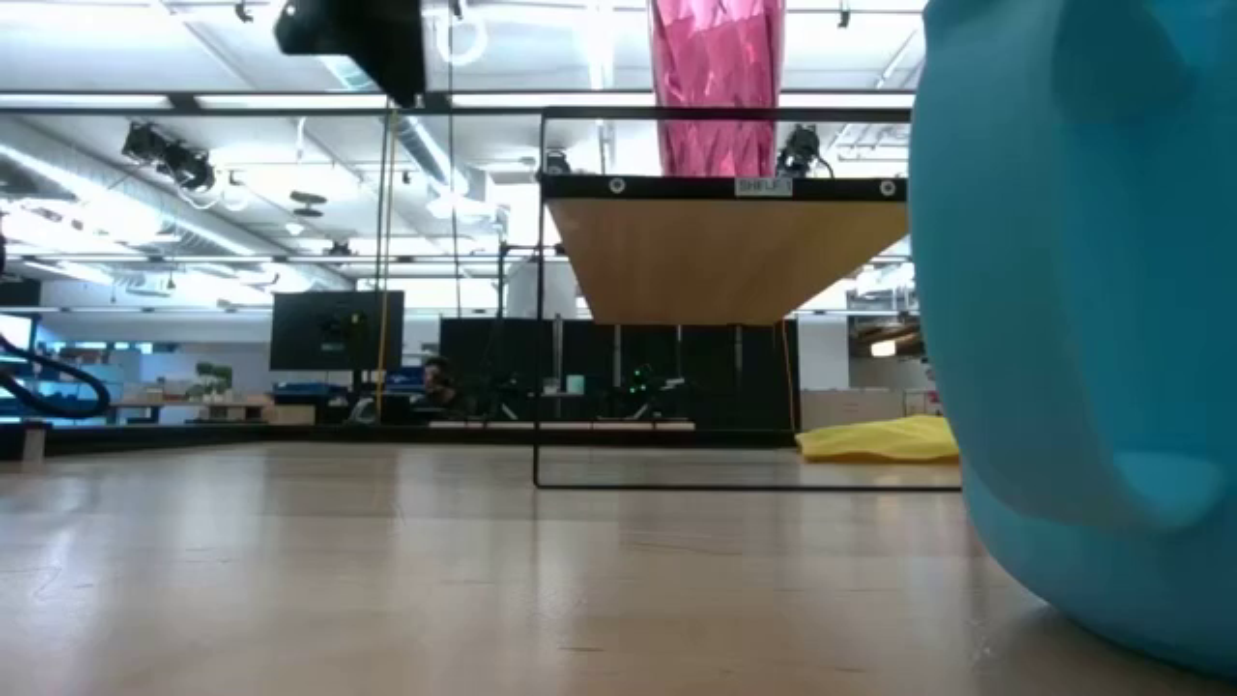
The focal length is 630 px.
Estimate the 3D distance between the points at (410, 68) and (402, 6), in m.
0.03
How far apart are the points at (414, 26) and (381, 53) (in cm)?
3.0
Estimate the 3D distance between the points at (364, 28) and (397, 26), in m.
0.04
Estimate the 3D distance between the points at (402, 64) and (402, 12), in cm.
2.7
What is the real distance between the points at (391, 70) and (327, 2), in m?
0.05
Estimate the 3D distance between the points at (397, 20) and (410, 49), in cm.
1.5
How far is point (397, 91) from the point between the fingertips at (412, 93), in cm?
1.0
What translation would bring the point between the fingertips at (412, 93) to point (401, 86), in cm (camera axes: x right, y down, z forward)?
-0.8, -0.6, 0.4
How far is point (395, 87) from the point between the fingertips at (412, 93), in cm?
1.1
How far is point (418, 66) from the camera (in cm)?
35.0
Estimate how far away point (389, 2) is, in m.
0.34
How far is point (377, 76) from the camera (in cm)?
36.2
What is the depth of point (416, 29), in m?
0.35
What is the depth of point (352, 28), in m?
0.36
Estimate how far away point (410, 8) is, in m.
0.34
